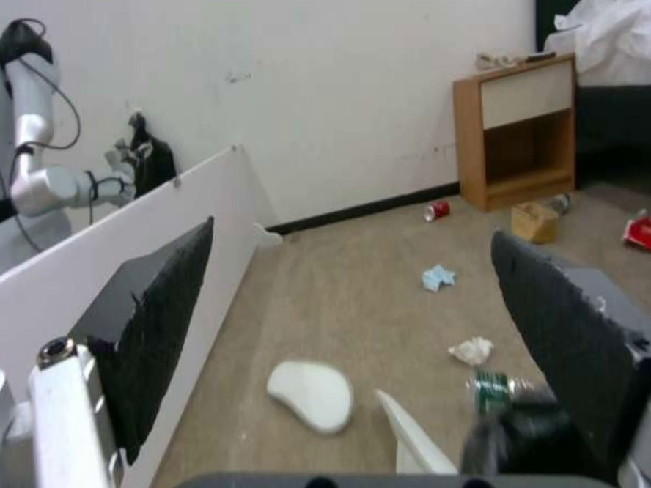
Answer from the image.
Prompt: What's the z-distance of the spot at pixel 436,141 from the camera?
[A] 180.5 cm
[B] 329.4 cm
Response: A

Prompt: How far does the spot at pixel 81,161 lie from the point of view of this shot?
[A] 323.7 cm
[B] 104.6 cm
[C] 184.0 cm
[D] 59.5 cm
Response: C

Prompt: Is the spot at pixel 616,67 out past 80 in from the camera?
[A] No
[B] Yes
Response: A

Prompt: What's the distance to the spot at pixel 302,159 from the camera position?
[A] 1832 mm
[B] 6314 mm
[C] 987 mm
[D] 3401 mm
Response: A

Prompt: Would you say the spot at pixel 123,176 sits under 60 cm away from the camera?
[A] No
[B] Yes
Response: A

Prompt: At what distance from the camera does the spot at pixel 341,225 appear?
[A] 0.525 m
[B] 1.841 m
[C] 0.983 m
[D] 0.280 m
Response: B

